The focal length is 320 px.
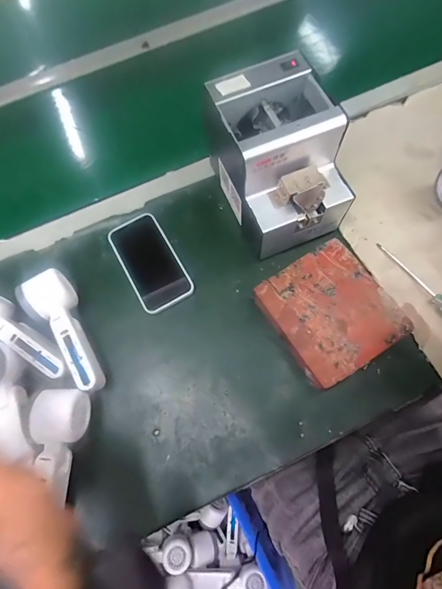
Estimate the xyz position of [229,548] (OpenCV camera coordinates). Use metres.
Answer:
(0.018, 0.538, 0.676)

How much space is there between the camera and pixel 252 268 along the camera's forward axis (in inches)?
17.36

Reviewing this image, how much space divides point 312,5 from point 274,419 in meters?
0.923

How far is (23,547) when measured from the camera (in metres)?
0.221

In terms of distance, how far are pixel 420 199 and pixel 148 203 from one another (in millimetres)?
395

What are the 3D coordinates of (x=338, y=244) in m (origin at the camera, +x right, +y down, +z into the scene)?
(0.148, -0.063, 0.402)

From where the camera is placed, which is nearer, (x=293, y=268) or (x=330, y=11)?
(x=293, y=268)

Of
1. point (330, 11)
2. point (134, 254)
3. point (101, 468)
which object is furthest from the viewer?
point (330, 11)

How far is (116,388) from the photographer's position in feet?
1.323

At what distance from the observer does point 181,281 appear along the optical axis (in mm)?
435

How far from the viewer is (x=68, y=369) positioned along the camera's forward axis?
0.380 metres

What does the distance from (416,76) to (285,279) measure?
44.5cm

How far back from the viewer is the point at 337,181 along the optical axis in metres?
0.397

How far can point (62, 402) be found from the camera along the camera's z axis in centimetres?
36.2

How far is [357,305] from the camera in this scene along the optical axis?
0.377 meters

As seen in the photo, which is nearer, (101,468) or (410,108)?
(101,468)

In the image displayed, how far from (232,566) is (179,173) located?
772mm

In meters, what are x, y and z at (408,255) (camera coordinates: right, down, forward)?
(0.257, -0.054, 0.438)

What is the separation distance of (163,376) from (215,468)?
123 millimetres

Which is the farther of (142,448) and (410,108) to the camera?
(410,108)

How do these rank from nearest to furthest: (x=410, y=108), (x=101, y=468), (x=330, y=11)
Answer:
1. (x=101, y=468)
2. (x=410, y=108)
3. (x=330, y=11)

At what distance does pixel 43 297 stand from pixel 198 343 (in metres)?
0.203

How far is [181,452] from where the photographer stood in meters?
0.376
